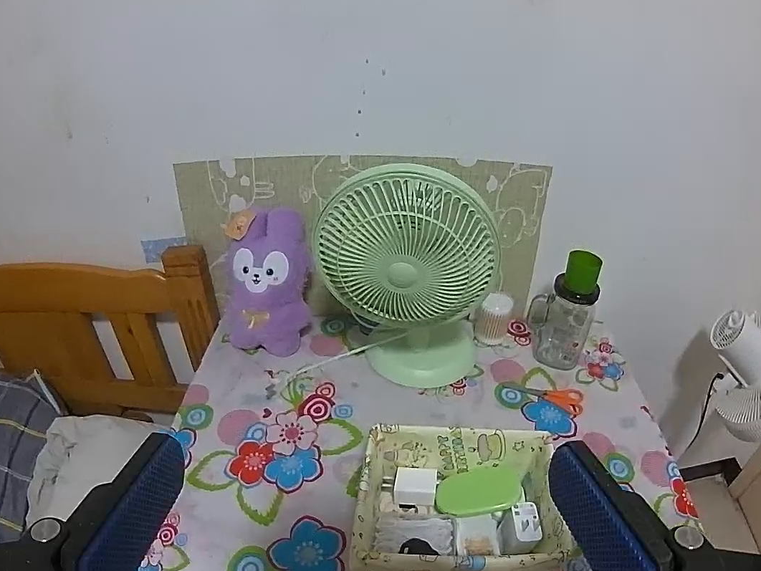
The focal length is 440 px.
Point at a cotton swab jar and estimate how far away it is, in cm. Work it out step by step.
Position in the image: (495, 317)
Edge pixels: (486, 345), (498, 292)
Span in the image = √((498 - 486)² + (345 - 292)²) = 54 px
Actual span ≈ 8.9 cm
Distance = focal length × actual span / span in the image = 440 × 8.9 / 54 = 72.5 cm
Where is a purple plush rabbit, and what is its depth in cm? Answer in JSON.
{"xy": [264, 283], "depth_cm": 64.3}
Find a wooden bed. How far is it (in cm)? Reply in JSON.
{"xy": [72, 326], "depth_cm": 77.9}
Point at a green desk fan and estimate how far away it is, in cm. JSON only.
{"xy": [407, 269], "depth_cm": 47.4}
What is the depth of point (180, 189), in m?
0.654
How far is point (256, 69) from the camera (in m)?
0.546
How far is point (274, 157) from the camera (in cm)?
62.5
